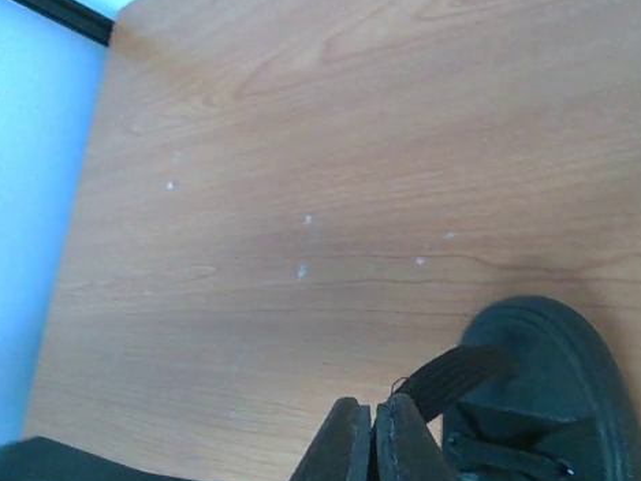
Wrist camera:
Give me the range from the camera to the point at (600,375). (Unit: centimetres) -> 21.1
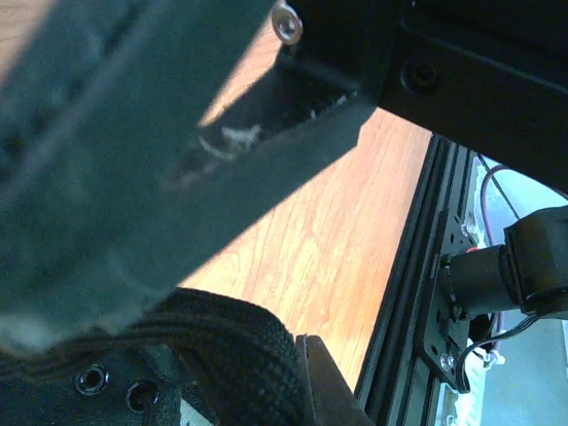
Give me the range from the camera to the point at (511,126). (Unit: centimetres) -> 7.1
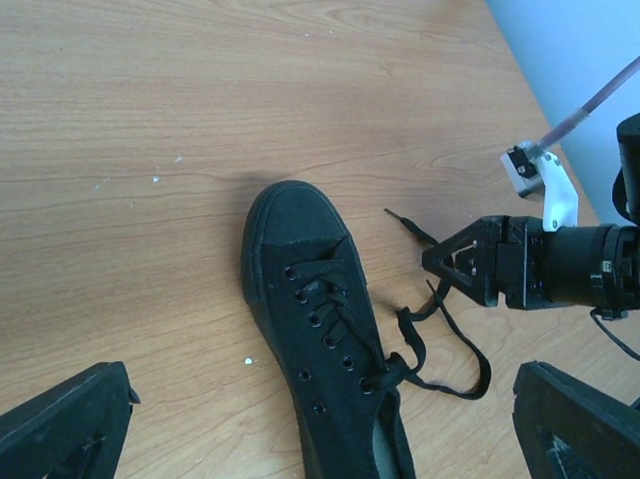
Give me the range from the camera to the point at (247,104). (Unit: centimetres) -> 35.3
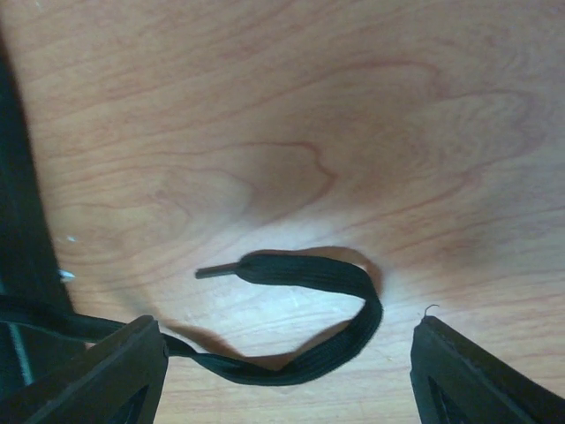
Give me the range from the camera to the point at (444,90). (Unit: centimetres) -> 10.2
